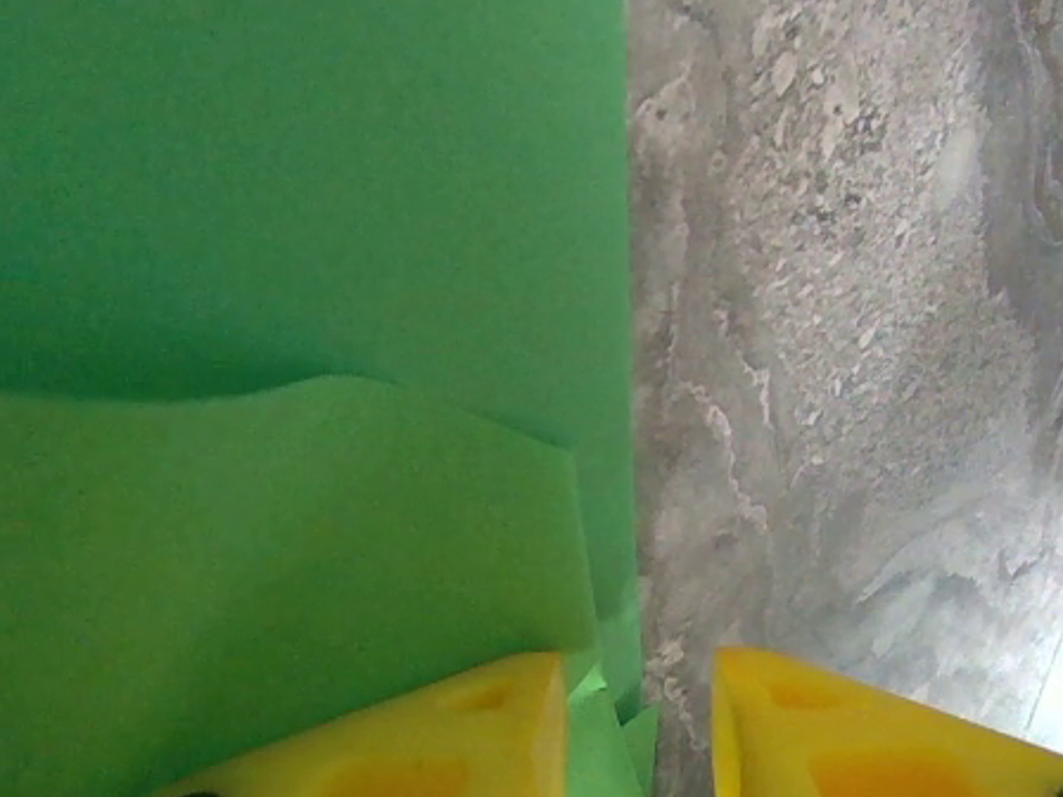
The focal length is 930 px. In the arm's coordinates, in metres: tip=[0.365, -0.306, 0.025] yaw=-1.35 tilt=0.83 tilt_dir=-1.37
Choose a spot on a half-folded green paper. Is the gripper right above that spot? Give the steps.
Half-folded green paper: at (205, 136)
Where the gripper would land: (580, 664)
Error right in the image ≈ -0.027 m
Error up in the image ≈ 0.060 m
Image right, in the arm's axes = (cos(yaw), sin(yaw)) = (cos(-1.35), sin(-1.35)) = (0.219, -0.976)
Image up, in the arm's axes = (-sin(yaw), cos(yaw)) = (0.976, 0.219)
Move = error right × image right + error up × image up = -0.027 × (0.219, -0.976) + 0.060 × (0.976, 0.219) = (0.053, 0.039) m
Target = tip + move = (0.365, -0.306) + (0.053, 0.039) = (0.418, -0.267) m
Length of the move = √(0.053² + 0.039²) = 0.066 m
Lined up (within 0.02 m)? 0.066 ≥ 0.02, so no
